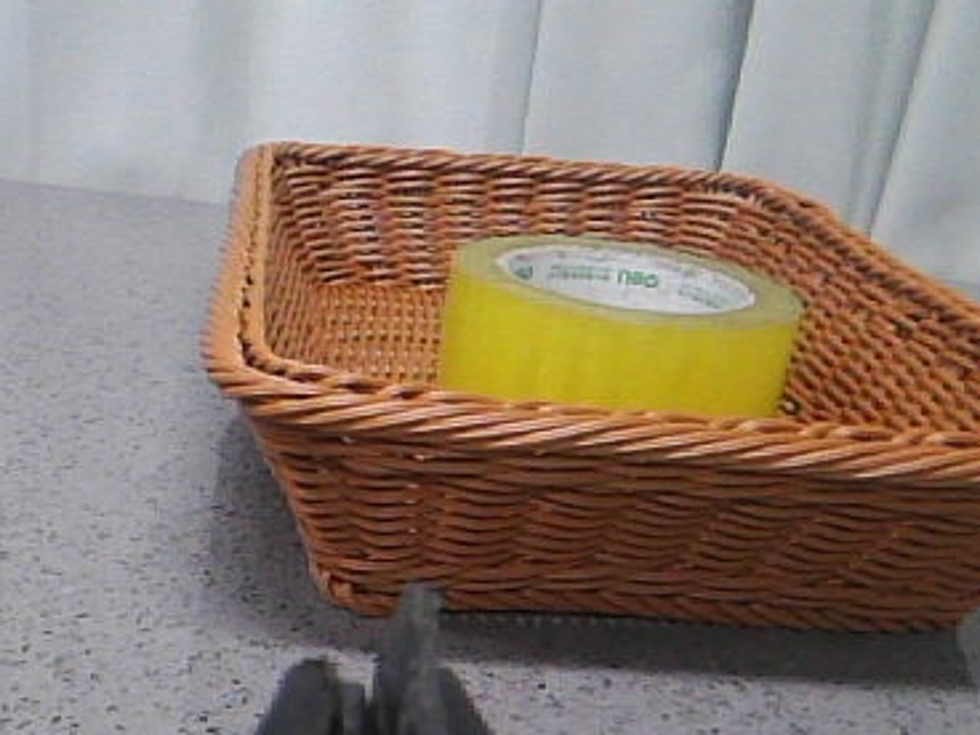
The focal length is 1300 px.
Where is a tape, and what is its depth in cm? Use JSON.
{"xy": [555, 320], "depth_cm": 37.8}
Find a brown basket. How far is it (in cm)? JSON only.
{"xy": [946, 448], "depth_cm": 29.2}
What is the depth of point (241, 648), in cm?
30.9
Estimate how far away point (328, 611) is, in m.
0.329
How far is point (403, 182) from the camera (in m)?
0.583
